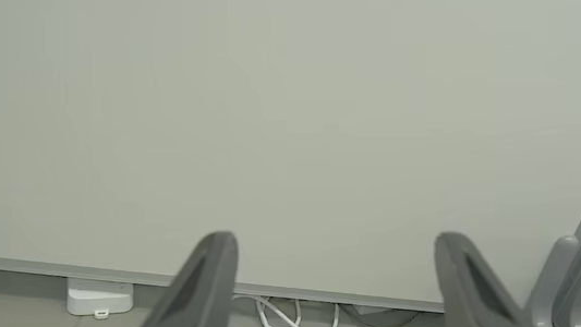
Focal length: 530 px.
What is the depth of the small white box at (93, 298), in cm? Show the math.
Real size ≈ 9.3 cm
Edge pixels: (66, 296), (132, 302)
Size in the image = √((132 − 66)² + (302 − 296)²) = 66 px
Depth = focal length × real size ÷ size in the image = 530 × 9.3 ÷ 66 = 74.7 cm
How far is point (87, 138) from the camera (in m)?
0.664
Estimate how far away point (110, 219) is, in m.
0.725
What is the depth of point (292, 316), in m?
0.883
